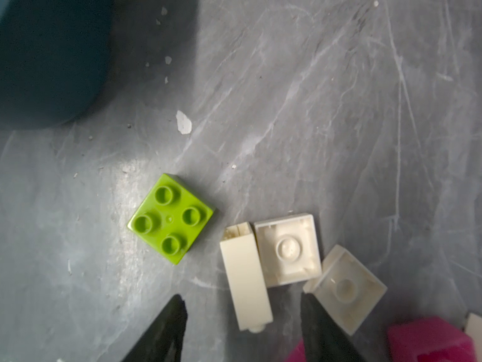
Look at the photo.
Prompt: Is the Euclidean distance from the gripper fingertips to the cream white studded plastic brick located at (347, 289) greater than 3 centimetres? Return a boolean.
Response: True

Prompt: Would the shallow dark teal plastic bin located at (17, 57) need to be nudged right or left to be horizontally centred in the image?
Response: Right.

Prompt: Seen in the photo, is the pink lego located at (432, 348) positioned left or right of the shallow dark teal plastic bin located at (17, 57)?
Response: Right.

